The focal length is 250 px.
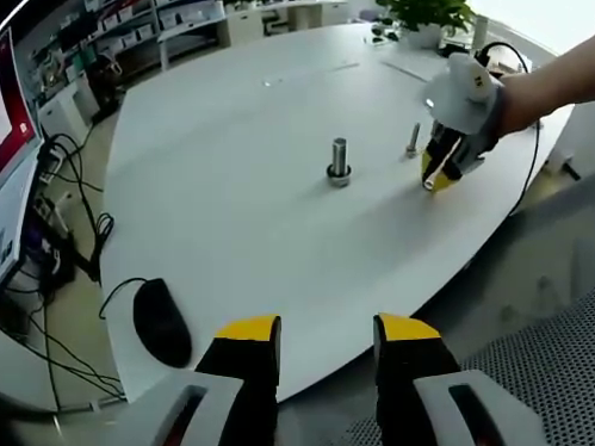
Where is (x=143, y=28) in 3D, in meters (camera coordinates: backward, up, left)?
(-3.084, 3.624, 3.137)

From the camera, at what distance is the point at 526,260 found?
0.788ft

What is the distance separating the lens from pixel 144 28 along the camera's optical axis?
3.095m

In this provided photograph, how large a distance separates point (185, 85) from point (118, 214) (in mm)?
535

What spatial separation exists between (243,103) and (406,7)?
76.0 cm

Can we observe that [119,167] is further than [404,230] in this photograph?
Yes

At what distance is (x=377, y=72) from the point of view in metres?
0.588

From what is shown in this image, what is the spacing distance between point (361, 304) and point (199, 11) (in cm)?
359.8

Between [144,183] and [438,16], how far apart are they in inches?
42.30

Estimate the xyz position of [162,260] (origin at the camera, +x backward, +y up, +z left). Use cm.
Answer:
(-31.0, -5.4, 18.6)

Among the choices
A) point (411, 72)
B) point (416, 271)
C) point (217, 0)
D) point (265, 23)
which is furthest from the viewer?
point (265, 23)

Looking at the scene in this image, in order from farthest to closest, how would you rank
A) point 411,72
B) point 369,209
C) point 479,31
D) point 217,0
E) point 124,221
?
point 217,0, point 479,31, point 411,72, point 124,221, point 369,209

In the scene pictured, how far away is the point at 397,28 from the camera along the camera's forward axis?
675 millimetres

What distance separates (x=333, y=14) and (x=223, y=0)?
1472 millimetres

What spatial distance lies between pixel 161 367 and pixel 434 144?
43.8 cm

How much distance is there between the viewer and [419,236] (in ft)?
0.948

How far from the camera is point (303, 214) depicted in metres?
0.329

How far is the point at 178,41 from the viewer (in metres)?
3.633

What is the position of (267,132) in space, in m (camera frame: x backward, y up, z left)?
(-0.446, 0.166, 0.057)

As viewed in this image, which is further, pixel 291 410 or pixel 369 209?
pixel 369 209

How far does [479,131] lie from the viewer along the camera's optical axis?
0.197m

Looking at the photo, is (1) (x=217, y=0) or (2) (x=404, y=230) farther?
(1) (x=217, y=0)

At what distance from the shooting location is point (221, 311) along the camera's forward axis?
0.264 meters
